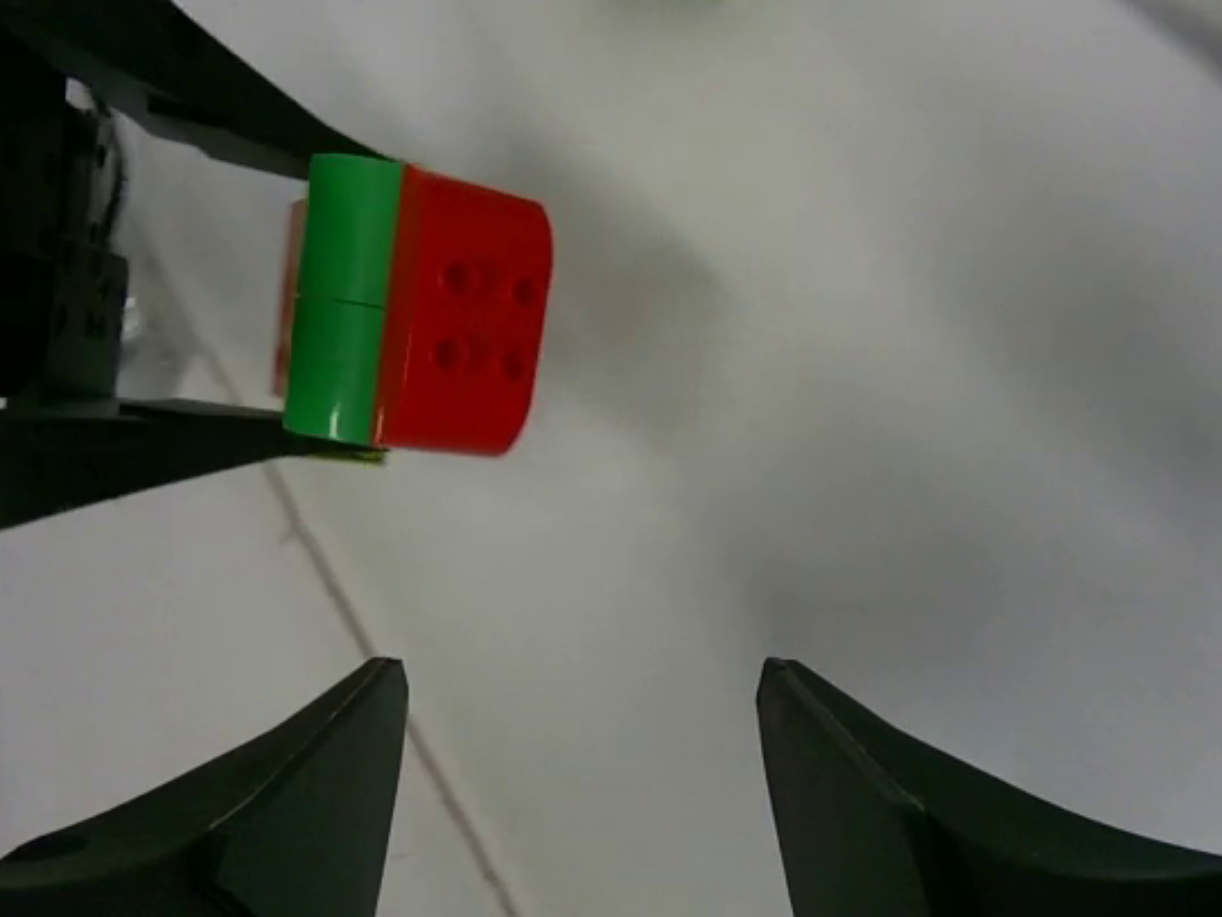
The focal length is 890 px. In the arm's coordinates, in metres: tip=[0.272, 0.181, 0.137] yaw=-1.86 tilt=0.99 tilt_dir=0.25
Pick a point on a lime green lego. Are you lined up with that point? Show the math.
Lime green lego: pixel (351, 190)
Spot straight below the gripper: (889, 601)
Offset right in the picture ≈ -0.076 m
Offset up in the picture ≈ 0.100 m
Picture right, in the arm's axes = (cos(yaw), sin(yaw)) = (cos(-1.86), sin(-1.86)) = (-0.285, -0.958)
Picture up, in the arm's axes = (-sin(yaw), cos(yaw)) = (0.958, -0.285)
Move = offset right × picture right + offset up × picture up = -0.076 × (-0.285, -0.958) + 0.100 × (0.958, -0.285) = (0.117, 0.044) m
Target = tip + move = (0.272, 0.181) + (0.117, 0.044) = (0.389, 0.225) m
Length of the move = √(0.117² + 0.044²) = 0.125 m
Lined up (within 0.02 m)? 0.125 ≥ 0.02, so no
